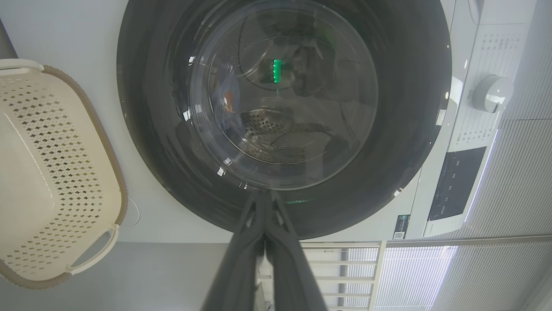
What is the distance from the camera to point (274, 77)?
1.205 ft

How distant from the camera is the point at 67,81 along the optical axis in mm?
347

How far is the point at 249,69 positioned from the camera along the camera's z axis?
370 mm

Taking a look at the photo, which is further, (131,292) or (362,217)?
(131,292)

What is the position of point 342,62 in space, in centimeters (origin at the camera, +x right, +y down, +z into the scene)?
(10.0, -13.9, 35.2)

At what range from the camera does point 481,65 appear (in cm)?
34.3

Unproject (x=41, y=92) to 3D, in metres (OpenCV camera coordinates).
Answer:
(-0.380, -0.103, 0.351)

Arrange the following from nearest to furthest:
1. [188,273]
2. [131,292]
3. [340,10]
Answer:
[340,10] < [131,292] < [188,273]

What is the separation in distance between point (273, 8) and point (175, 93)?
19.2 cm

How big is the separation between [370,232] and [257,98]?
355 mm

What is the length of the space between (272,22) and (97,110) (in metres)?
0.336

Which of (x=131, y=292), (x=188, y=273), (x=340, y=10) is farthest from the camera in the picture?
(x=188, y=273)

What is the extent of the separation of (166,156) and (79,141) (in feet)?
0.585

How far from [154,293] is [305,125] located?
0.745 metres

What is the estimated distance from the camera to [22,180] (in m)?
0.374

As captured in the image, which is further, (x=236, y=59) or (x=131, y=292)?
(x=131, y=292)

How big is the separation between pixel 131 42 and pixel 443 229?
658 millimetres

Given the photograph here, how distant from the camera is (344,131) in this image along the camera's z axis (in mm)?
388

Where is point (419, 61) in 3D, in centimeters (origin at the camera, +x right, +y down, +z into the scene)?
(19.4, -12.7, 31.4)

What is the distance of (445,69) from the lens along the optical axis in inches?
12.38

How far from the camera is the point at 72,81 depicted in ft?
1.156

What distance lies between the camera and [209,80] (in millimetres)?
374
